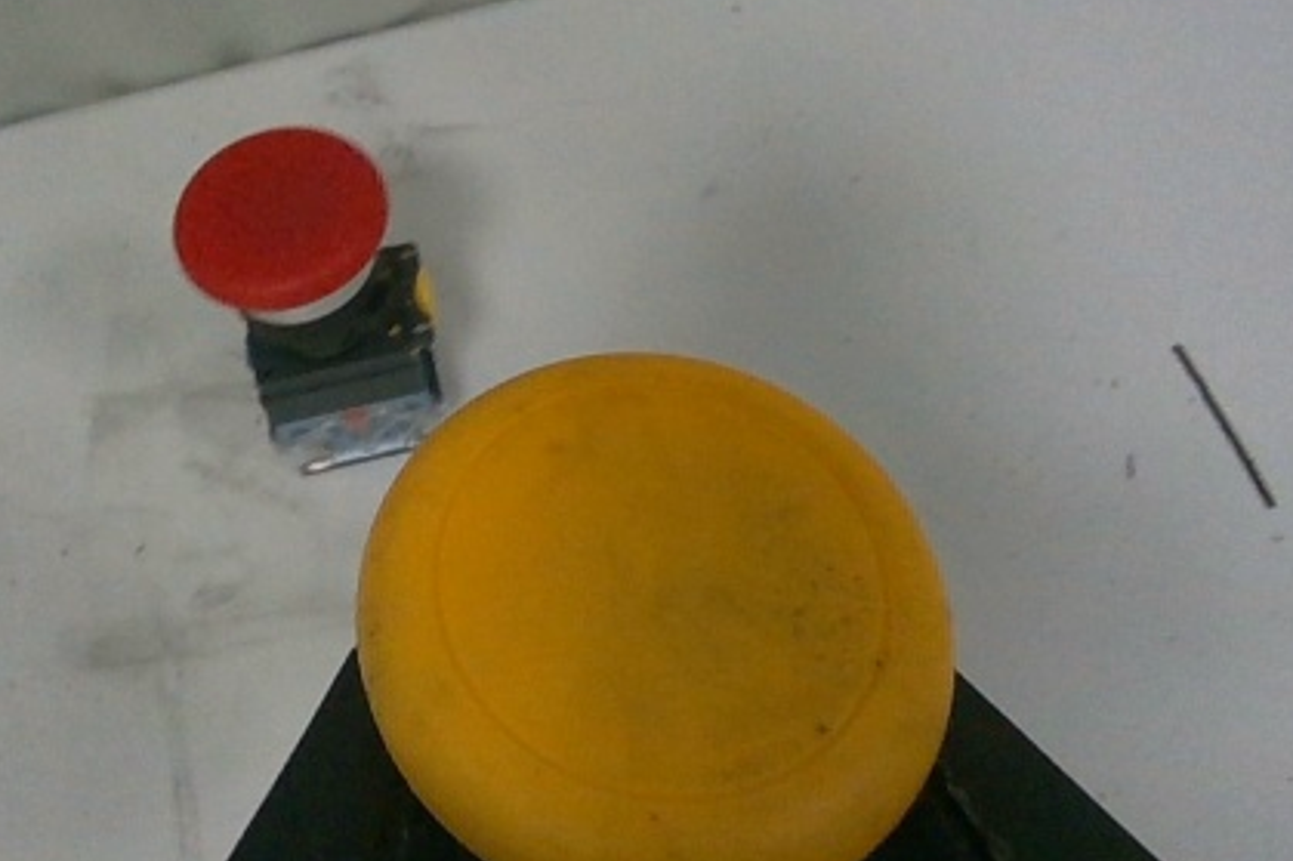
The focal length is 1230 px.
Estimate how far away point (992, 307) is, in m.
0.27
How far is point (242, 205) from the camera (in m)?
0.21
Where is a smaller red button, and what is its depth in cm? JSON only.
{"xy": [279, 217], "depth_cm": 21.2}
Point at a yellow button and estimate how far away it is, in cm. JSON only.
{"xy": [658, 658], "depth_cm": 7.0}
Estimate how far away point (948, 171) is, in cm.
28.9
